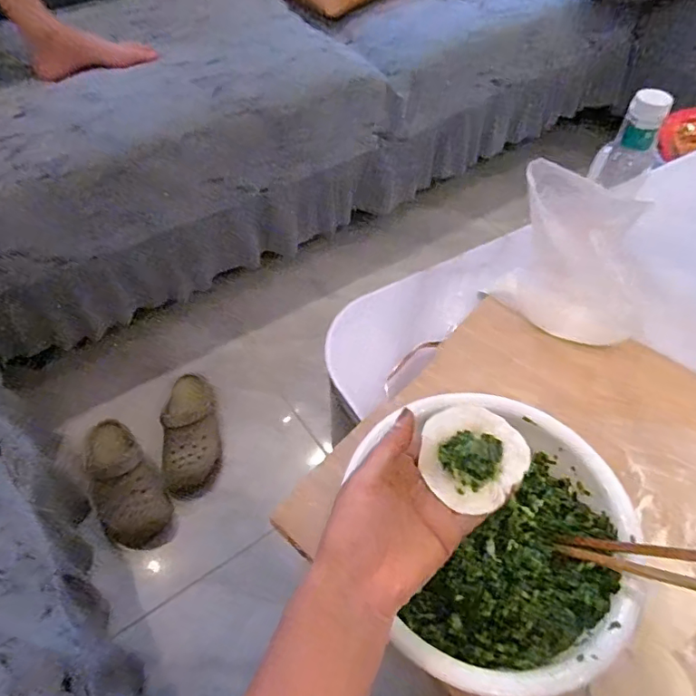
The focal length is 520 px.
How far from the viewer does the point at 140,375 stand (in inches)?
52.06

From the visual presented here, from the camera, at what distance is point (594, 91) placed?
160.3 centimetres

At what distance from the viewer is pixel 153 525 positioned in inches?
37.79

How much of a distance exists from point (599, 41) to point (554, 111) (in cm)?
21.0

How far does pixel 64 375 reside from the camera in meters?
1.192

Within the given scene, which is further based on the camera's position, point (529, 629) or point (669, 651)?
point (669, 651)

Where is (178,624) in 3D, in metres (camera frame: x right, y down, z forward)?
(-0.291, 0.477, 0.899)

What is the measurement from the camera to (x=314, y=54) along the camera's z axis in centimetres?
122.6

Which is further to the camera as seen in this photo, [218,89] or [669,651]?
[218,89]

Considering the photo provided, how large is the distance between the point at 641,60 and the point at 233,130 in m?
1.260

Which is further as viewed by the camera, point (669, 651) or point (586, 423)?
point (586, 423)

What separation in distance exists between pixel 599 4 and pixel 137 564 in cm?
180.6

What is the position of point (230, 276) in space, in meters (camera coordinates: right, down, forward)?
(-0.295, -0.179, 1.314)

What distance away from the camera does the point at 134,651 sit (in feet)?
2.808

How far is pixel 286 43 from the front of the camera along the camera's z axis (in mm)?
1254

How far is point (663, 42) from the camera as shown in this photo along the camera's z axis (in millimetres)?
1515

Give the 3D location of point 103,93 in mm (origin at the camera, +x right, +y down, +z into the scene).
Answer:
(-551, -574, 1179)

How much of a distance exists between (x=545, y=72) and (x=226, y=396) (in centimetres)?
128.6

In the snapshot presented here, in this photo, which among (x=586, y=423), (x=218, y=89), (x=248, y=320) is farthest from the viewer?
(x=248, y=320)

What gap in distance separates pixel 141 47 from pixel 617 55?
133.8 cm

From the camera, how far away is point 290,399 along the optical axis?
1.231 metres

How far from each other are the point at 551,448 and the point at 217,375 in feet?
3.025

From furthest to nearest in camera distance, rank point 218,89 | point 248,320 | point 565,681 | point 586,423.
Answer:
1. point 248,320
2. point 218,89
3. point 586,423
4. point 565,681
